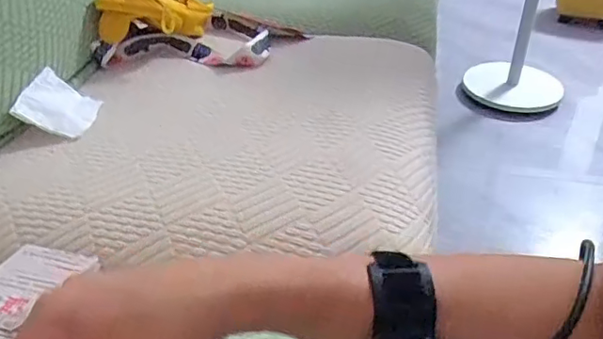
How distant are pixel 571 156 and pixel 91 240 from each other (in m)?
1.274

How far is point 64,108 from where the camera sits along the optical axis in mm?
693

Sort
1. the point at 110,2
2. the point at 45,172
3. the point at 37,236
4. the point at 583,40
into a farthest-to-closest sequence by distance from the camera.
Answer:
the point at 583,40 → the point at 110,2 → the point at 45,172 → the point at 37,236

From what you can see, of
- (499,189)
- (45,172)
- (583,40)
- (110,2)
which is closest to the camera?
(45,172)

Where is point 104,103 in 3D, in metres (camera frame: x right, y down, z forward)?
(-0.261, -0.088, 0.738)

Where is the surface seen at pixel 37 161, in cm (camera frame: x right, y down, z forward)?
(-30.0, -0.9, 63.6)

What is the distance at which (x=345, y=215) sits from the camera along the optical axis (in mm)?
533

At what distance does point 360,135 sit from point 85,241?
31.8cm

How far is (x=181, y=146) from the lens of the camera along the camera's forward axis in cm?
64.1

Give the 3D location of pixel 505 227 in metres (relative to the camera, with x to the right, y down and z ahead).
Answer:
(0.450, 0.127, 1.190)

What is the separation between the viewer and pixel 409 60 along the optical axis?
947 millimetres

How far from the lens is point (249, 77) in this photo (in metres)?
0.779

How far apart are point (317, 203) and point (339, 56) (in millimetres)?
455

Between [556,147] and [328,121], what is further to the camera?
[556,147]

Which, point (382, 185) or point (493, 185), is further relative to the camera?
point (493, 185)

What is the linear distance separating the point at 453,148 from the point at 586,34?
105.9 cm

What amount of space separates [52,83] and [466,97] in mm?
1161

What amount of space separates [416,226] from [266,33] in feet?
1.475

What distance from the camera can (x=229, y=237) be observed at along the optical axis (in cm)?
52.3

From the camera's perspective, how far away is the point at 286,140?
2.106 ft

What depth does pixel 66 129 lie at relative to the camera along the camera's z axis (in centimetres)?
67.7

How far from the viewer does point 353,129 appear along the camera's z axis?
659 millimetres
